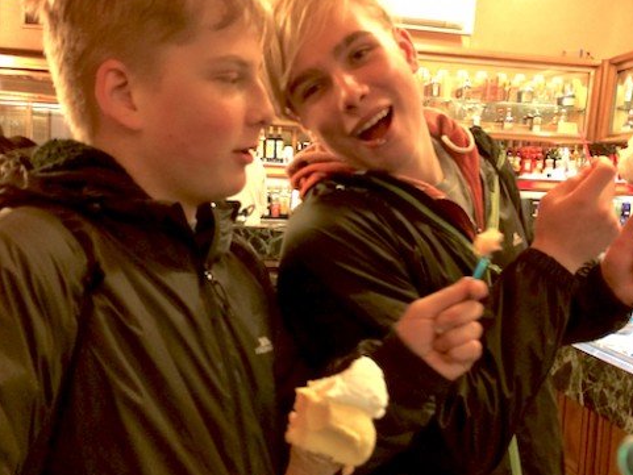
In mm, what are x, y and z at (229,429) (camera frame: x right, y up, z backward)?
(-131, -291, -962)

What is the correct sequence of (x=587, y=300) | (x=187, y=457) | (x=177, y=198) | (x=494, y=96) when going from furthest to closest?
(x=494, y=96)
(x=587, y=300)
(x=177, y=198)
(x=187, y=457)

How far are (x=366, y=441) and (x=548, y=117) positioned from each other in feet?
19.8

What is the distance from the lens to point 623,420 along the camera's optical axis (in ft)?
9.65

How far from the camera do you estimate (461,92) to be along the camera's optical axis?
19.7ft

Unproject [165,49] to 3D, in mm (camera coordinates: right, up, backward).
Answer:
(-240, 298, -1030)

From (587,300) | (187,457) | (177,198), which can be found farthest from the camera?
(587,300)

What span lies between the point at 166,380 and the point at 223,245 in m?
0.29

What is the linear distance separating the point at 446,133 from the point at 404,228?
0.43 metres

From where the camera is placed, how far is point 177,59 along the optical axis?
103cm

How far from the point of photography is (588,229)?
107 centimetres

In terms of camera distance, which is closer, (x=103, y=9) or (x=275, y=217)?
(x=103, y=9)

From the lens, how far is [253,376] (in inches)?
41.6

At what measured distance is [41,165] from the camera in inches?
38.0

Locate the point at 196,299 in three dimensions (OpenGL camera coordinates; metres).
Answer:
(-0.19, -0.10, -1.01)

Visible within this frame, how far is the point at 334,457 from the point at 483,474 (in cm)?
51

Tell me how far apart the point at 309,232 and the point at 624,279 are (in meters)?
0.66

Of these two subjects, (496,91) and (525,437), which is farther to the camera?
(496,91)

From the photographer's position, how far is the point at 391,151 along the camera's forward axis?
4.40 feet

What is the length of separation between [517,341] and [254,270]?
0.51 m

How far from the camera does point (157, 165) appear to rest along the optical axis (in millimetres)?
1047

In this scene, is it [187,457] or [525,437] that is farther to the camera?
[525,437]

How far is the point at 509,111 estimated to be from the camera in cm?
609
